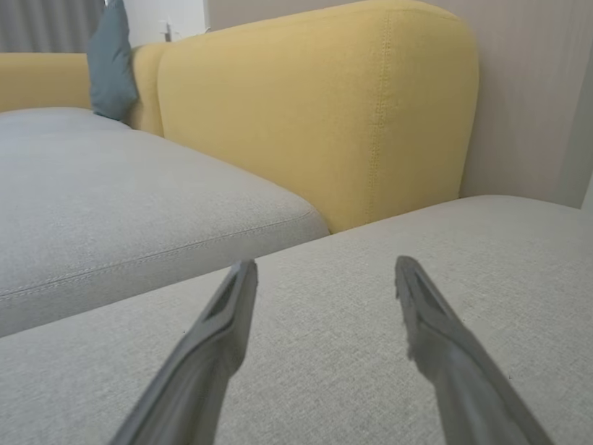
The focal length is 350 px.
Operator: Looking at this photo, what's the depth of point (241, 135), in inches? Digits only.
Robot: 35.6
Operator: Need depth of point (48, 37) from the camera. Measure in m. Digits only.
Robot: 2.918
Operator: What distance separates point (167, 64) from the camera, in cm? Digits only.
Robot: 129.0
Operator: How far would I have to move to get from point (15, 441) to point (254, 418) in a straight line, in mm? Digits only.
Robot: 115
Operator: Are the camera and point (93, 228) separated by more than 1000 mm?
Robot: nope
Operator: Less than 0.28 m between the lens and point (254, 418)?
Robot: yep
